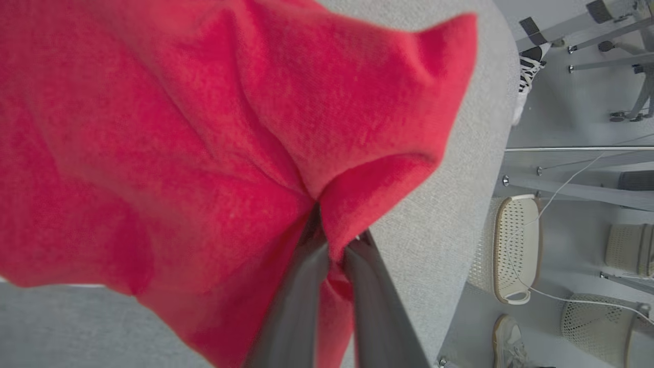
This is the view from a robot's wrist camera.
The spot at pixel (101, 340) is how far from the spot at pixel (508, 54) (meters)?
0.422 meters.

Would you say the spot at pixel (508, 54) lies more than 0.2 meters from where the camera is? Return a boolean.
True

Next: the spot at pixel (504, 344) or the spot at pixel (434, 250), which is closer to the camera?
The spot at pixel (434, 250).

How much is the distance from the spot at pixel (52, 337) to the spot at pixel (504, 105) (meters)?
0.408 meters.

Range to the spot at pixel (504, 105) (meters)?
0.269 meters.

